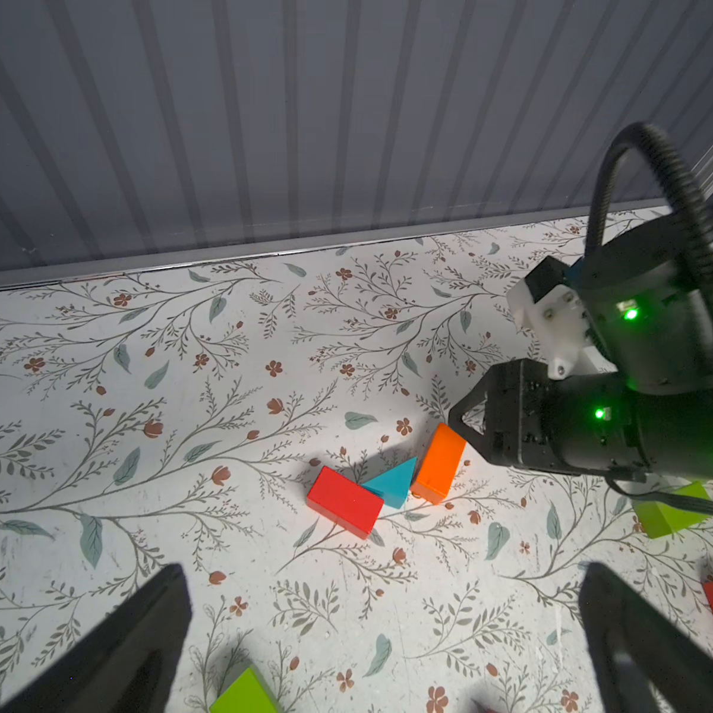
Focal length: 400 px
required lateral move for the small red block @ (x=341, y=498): left
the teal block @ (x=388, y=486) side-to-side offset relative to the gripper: 0.5 cm to the right
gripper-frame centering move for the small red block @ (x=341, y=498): 3.3 cm to the left, 15.6 cm down
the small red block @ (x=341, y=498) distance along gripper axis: 17.9 cm
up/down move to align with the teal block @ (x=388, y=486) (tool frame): 15.4 cm down
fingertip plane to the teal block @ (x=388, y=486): 18.9 cm
